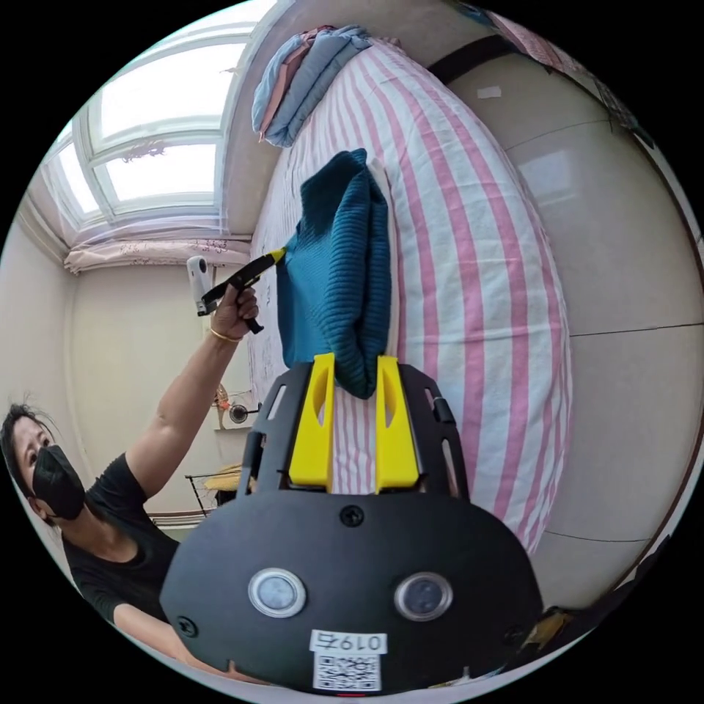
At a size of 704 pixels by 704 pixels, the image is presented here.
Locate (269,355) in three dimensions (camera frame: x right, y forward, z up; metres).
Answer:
(-0.504, 1.142, 0.020)

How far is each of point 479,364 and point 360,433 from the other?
170 mm

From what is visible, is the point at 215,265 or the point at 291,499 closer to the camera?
the point at 291,499

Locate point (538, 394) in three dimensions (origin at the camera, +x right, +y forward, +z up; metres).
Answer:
(0.143, 0.121, -0.028)

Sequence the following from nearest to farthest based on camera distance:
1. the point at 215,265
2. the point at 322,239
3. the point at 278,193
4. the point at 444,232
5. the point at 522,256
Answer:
the point at 522,256 < the point at 444,232 < the point at 322,239 < the point at 278,193 < the point at 215,265

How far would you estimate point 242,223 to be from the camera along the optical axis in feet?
5.587

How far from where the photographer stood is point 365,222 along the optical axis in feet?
0.613

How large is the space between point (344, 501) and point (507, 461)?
0.532 ft

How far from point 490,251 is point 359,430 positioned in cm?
24.2

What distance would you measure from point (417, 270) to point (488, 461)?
187 millimetres

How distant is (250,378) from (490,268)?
2.560 meters

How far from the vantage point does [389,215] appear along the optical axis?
0.202 metres

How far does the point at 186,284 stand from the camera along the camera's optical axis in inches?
76.65

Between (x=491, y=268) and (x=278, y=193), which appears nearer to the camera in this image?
(x=491, y=268)

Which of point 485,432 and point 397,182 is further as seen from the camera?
point 397,182

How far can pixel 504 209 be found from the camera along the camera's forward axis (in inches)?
4.64

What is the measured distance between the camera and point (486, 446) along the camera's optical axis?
0.468ft

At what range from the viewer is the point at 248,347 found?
7.455 ft

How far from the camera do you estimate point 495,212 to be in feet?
0.402

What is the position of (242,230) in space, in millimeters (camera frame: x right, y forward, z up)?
(-1261, 1832, 1421)

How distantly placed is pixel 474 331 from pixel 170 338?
2.872 meters

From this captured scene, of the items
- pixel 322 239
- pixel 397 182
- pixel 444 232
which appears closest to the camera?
pixel 444 232

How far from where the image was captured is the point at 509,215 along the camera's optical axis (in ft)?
0.383
